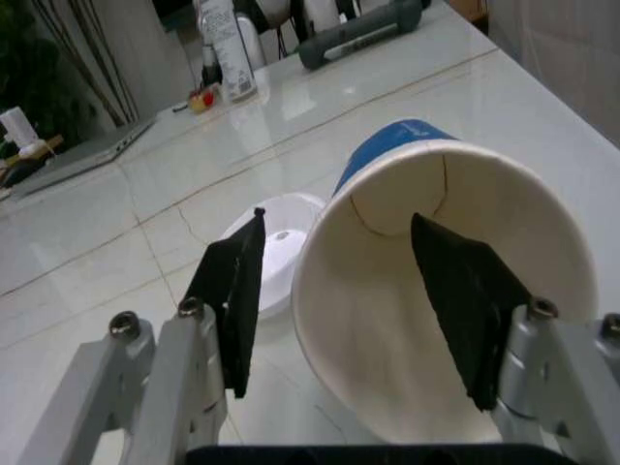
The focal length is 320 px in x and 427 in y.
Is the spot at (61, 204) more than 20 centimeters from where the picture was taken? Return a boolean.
true
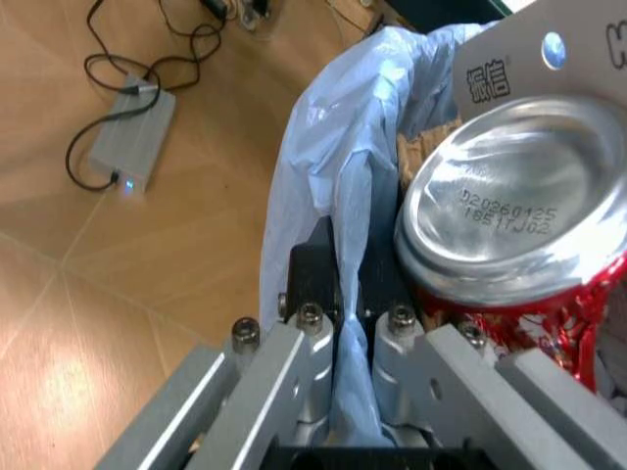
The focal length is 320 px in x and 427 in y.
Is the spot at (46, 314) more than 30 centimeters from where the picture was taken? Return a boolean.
true
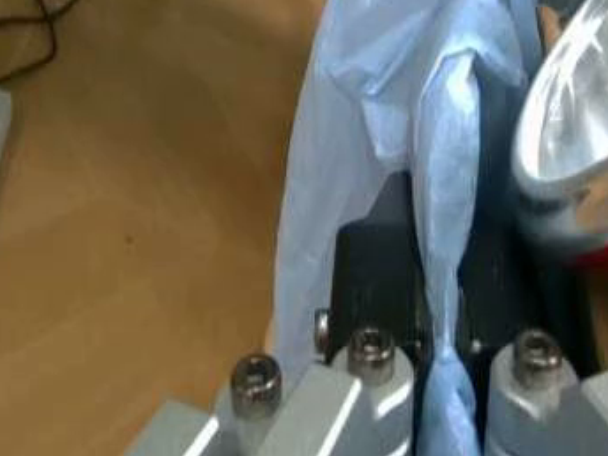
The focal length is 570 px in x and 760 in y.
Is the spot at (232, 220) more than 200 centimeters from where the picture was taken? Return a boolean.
false
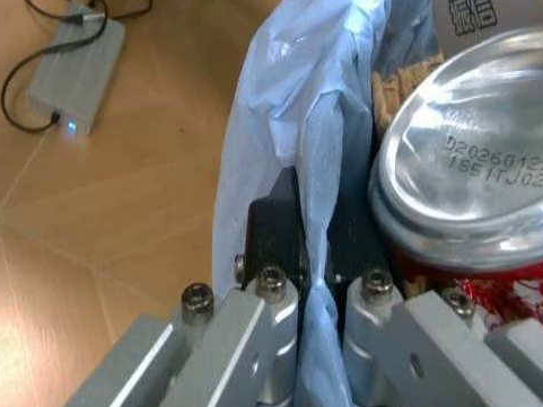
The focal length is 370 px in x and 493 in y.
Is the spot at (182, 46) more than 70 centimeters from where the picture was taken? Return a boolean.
true
